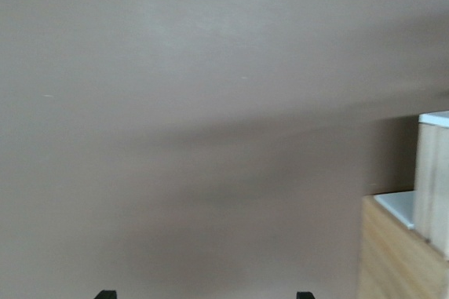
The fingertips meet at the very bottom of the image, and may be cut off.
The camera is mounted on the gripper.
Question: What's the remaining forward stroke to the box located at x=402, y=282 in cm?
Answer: 21.9 centimetres

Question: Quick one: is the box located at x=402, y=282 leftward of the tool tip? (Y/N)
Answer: N

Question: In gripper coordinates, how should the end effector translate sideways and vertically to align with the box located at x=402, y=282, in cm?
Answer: right: 23.6 centimetres, down: 8.6 centimetres

